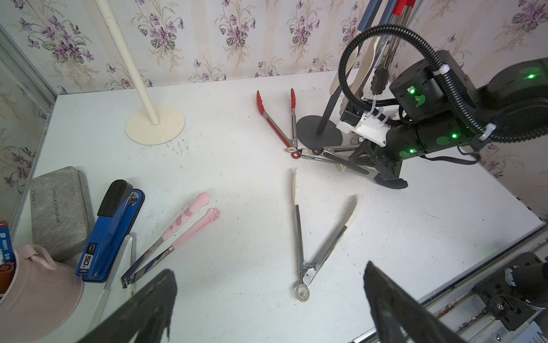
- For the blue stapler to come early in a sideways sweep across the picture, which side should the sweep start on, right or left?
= left
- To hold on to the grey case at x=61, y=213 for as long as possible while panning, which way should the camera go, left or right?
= left
